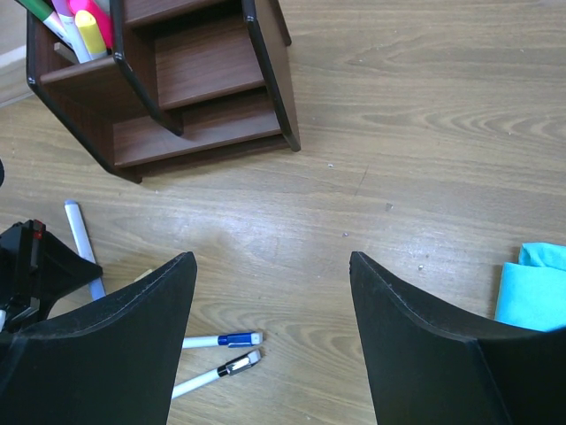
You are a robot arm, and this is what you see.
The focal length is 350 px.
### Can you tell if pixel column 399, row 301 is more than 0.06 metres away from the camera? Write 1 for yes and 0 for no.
1

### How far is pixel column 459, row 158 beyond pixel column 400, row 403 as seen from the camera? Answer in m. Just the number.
0.223

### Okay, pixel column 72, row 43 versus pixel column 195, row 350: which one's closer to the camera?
pixel column 72, row 43

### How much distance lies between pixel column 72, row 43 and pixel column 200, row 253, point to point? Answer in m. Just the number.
0.206

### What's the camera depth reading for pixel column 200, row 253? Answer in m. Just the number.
0.347

